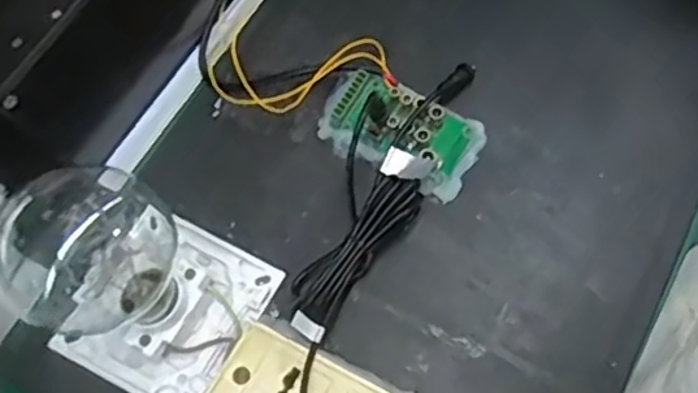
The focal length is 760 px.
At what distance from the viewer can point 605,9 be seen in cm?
46.9

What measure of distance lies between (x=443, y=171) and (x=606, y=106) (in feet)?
0.361

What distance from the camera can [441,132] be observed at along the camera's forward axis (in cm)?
44.2

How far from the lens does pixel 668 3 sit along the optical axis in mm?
460

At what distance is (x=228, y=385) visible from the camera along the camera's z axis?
0.385 metres

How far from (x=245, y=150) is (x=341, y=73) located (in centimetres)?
7.2

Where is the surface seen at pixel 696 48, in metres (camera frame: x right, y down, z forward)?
(0.219, -0.093, 0.445)

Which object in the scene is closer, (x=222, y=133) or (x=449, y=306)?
(x=449, y=306)

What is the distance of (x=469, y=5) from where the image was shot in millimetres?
483

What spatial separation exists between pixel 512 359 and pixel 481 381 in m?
0.020

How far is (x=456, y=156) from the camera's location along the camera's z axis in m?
0.437

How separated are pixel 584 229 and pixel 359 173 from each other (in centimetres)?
13.4

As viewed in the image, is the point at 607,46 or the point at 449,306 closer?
the point at 449,306

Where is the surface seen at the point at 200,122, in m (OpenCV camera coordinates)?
(-0.083, -0.044, 0.465)

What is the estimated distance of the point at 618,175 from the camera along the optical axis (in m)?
0.425

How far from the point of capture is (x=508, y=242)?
1.372ft

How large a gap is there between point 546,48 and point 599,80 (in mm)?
40

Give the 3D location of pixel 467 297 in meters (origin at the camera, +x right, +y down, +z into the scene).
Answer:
(0.066, 0.055, 0.411)

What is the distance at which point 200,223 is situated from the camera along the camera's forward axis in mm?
444

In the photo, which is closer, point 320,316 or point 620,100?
point 320,316

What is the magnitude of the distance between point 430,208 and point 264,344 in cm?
11.7
